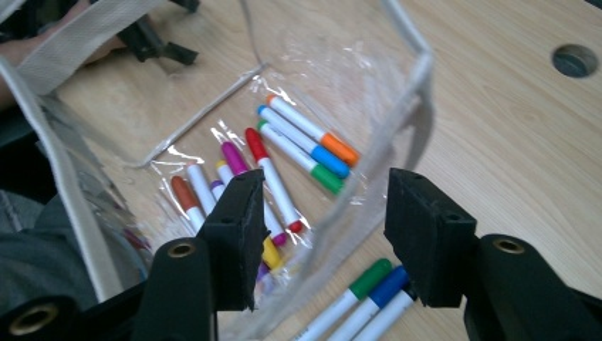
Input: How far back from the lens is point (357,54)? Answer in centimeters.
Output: 39.8cm
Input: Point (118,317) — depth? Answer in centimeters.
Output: 6.2cm
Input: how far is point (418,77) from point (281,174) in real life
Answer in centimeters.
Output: 23.7cm
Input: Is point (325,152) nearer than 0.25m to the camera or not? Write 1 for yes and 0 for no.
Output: 0
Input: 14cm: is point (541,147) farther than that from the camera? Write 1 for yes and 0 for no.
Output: 1
